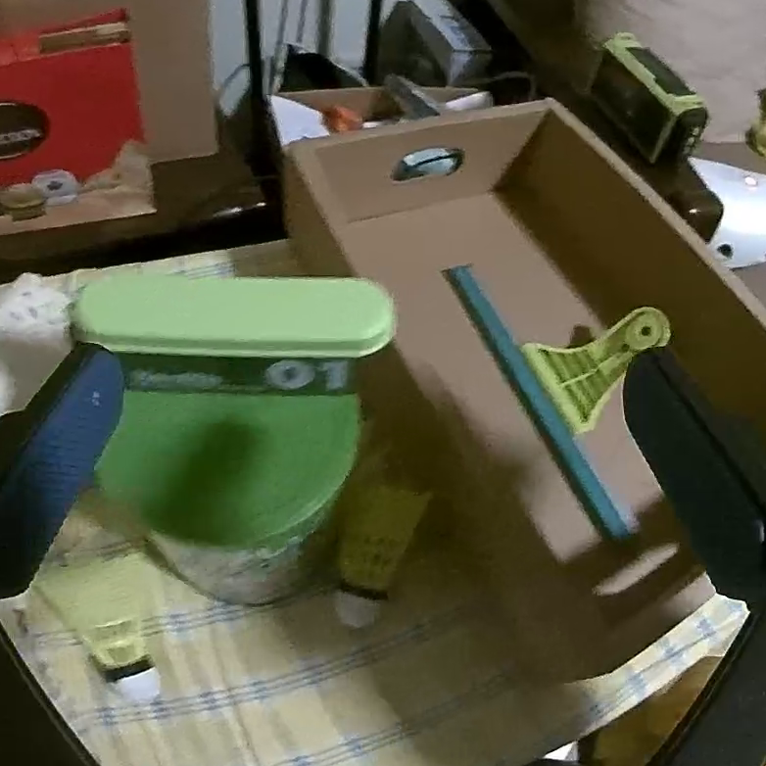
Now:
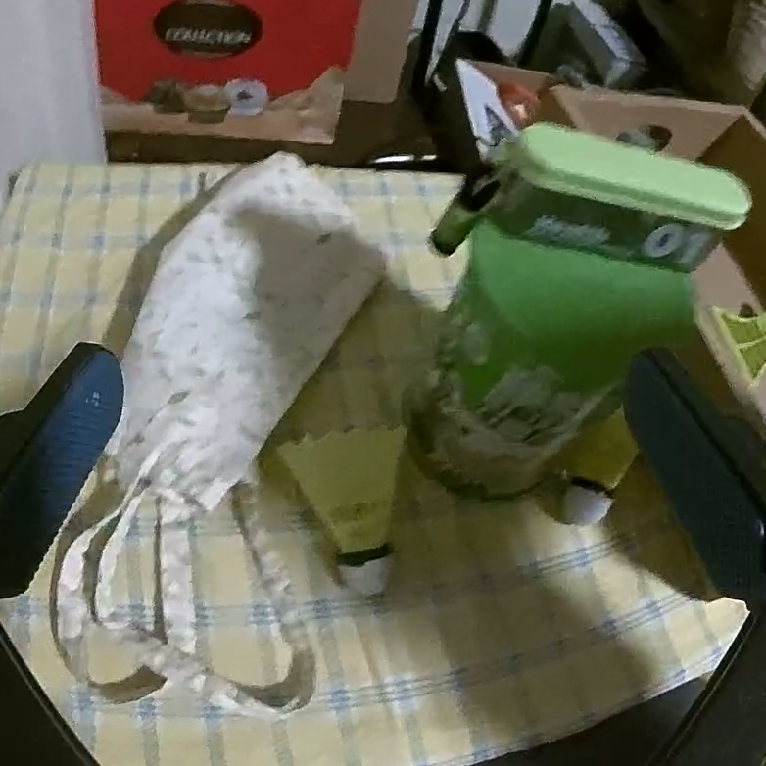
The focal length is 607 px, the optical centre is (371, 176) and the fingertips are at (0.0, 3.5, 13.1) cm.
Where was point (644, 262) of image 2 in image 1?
[283, 393]
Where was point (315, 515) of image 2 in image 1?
[78, 636]
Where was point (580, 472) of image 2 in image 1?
[342, 574]
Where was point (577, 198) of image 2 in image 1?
[161, 354]
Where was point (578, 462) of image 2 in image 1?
[338, 563]
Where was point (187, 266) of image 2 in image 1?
out of view
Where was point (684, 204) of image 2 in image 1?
[295, 343]
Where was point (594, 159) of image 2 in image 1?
[169, 315]
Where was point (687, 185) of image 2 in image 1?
[302, 320]
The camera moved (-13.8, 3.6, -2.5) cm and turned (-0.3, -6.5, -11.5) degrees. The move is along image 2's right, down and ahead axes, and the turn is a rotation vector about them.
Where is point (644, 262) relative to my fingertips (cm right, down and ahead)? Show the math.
Same point in image 1: (283, 393)
Lens distortion: too large to triangulate
Depth: about 23.7 cm
Right of the camera: about 11.5 cm
Down from the camera: about 3.6 cm
From the fingertips = (right, down, depth) - fingertips = (11.5, 3.6, 23.7) - (0.0, 3.5, 13.1) = (11.5, 0.1, 10.6) cm
Would the fingertips close on that exact spot? no
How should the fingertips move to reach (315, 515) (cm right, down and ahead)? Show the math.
Same point in image 1: (78, 636)
Lens distortion: too large to triangulate
Depth: about 26.7 cm
Right of the camera: about -2.8 cm
Down from the camera: about 16.8 cm
From the fingertips = (right, down, depth) - fingertips = (-2.8, 16.8, 26.7) - (0.0, 3.5, 13.1) = (-2.8, 13.3, 13.6) cm
Would the fingertips close on that exact spot? no
